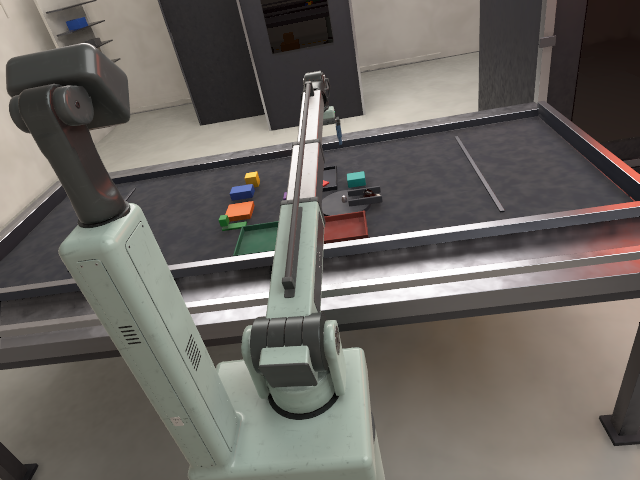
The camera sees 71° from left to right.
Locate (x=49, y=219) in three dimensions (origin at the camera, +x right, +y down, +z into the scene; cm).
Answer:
(-121.9, -9.2, 202.1)

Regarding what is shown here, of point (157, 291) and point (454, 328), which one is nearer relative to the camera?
point (157, 291)

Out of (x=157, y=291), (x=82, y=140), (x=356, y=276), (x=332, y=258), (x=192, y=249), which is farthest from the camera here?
(x=192, y=249)

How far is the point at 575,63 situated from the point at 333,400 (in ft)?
8.121

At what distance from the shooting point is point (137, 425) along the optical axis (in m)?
2.012

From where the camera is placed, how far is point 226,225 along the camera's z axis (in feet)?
5.363

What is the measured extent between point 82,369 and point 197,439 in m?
1.944

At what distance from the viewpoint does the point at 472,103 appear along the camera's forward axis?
4.537m

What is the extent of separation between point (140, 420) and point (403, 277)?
60.42 inches

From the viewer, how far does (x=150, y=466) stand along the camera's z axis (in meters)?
1.832

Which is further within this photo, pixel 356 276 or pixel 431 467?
pixel 431 467

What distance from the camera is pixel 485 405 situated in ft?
5.864

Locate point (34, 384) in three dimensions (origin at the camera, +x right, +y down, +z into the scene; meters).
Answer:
(-1.493, 0.756, 2.346)

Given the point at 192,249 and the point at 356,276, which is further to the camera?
the point at 192,249

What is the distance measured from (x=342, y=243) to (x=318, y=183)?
0.959 feet

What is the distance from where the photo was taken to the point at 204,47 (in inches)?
199.59

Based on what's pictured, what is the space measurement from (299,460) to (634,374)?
1.199 metres

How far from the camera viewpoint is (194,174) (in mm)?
2149

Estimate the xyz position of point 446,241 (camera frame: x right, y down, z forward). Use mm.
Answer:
(381, 5, 1349)

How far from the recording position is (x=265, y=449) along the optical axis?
0.845 metres

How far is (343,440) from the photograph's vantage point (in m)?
0.831

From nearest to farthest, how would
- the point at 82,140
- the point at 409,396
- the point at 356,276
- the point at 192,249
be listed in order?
the point at 82,140
the point at 356,276
the point at 192,249
the point at 409,396

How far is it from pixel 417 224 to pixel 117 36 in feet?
20.402
